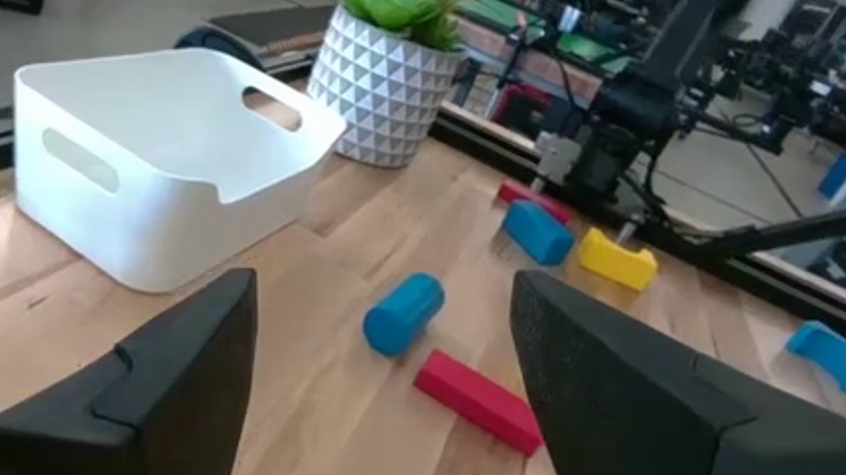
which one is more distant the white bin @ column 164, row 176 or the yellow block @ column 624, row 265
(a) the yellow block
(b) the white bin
a

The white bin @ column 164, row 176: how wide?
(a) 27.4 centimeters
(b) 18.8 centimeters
b

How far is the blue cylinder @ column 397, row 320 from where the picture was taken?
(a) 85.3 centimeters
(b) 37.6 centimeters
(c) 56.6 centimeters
b

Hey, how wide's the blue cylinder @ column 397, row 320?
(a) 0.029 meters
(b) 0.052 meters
a

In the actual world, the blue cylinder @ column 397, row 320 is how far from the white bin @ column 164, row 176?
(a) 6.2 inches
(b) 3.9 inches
a

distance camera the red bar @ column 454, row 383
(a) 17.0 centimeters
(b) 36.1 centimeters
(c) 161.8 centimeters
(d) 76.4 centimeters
b

